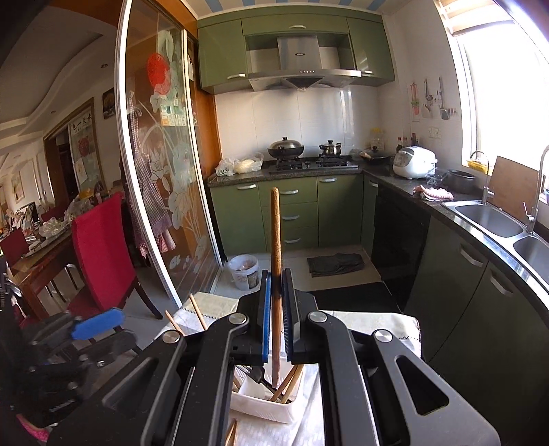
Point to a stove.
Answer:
[309, 161]

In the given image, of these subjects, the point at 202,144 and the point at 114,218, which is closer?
the point at 114,218

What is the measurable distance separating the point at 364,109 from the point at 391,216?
4.440 ft

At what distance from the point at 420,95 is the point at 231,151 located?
1892 millimetres

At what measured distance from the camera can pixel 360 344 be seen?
6.9 cm

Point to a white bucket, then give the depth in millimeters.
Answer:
[244, 271], 1539 millimeters

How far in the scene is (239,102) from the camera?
1846 mm

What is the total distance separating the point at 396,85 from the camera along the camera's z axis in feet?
4.620

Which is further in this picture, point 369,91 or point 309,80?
point 369,91

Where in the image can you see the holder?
[271, 408]

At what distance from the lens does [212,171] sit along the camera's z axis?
1.843 m

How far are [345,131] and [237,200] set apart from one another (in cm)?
130.2

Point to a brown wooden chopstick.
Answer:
(275, 233)

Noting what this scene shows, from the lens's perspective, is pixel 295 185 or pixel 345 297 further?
pixel 295 185

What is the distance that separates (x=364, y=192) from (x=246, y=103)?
1.420 meters

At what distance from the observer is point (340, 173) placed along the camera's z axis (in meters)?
1.590

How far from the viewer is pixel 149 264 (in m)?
2.043

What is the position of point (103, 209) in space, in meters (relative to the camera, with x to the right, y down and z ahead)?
(-0.846, -0.087, 0.802)

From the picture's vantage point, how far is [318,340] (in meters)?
0.073

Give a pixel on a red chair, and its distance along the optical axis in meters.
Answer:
(100, 247), 0.799 meters

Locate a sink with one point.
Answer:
[487,216]

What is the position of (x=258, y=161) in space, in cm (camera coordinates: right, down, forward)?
(-13.0, -59.7, 186.5)

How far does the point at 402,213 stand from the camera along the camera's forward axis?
1044 mm
